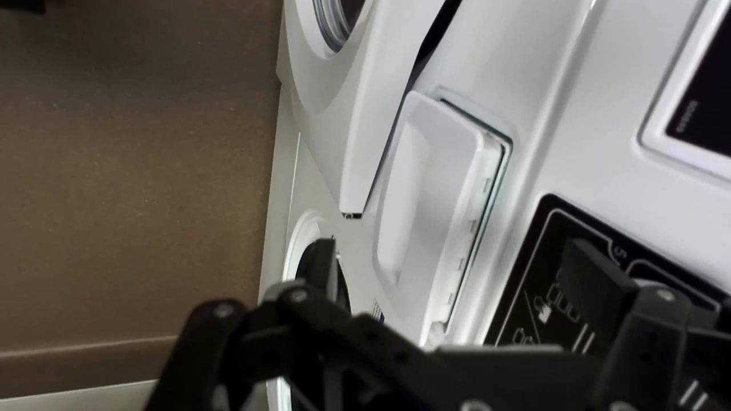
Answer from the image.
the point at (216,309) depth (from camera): 0.106 m
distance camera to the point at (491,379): 0.086 m
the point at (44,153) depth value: 0.858 m
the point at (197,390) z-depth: 0.082 m
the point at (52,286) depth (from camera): 0.988 m
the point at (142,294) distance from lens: 1.080 m
